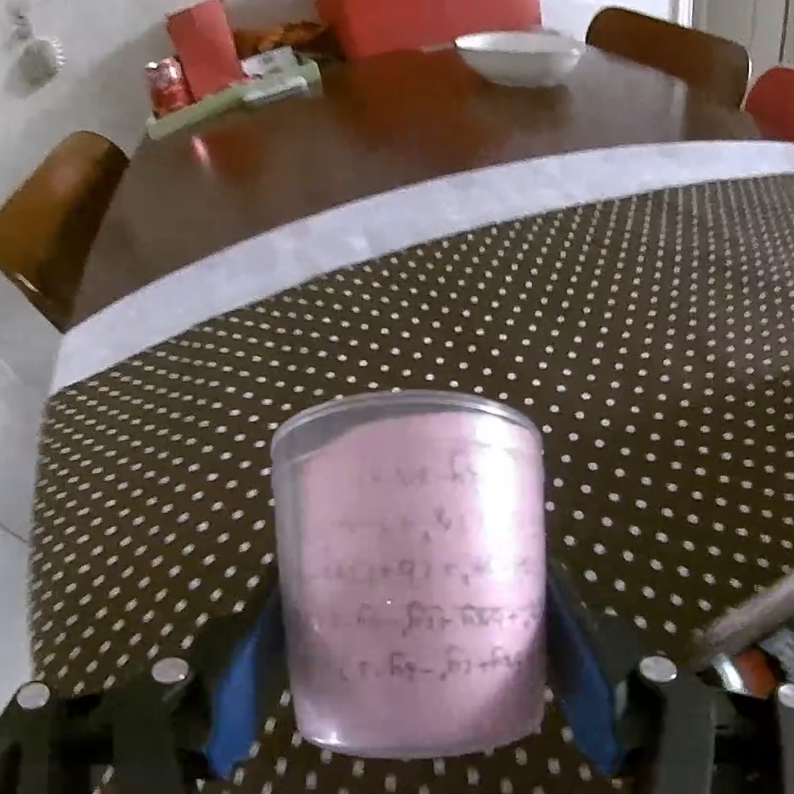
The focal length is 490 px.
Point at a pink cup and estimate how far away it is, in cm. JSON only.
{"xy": [408, 499], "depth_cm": 8.6}
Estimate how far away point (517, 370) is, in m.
0.228
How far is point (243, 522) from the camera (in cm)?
20.3
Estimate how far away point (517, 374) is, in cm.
22.7
